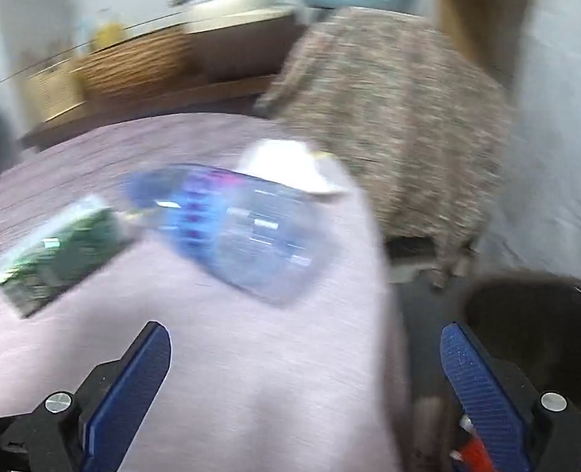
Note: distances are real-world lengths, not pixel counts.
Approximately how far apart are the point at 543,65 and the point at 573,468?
2.054ft

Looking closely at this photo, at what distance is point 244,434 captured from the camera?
174 mm

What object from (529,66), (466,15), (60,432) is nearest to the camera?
(60,432)

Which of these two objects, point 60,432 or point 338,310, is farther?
point 338,310

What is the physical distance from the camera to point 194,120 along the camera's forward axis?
1.837ft

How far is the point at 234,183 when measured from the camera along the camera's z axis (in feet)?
0.756

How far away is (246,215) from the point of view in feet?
0.702

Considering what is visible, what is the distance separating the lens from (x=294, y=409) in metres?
0.183

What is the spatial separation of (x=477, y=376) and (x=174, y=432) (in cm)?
16.2

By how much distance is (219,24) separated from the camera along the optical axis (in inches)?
26.55

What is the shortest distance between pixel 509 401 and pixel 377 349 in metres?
0.142

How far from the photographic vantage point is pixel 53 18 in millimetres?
950

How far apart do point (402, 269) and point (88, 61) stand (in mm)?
1083

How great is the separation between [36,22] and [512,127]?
4.521 ft

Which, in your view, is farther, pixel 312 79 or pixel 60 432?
pixel 312 79

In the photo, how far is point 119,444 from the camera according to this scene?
0.239 ft

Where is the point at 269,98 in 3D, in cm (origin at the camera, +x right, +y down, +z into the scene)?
(-4.8, -29.3, 77.0)

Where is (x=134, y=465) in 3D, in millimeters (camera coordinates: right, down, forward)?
(-85, 123, 162)

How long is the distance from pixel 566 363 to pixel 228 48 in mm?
827

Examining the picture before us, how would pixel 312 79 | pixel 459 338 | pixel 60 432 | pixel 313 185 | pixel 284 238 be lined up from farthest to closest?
pixel 312 79 → pixel 313 185 → pixel 284 238 → pixel 459 338 → pixel 60 432

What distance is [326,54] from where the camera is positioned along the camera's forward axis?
0.715m

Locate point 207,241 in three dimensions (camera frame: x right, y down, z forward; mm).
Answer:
(-49, 3, 219)

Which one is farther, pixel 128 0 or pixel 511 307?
pixel 128 0
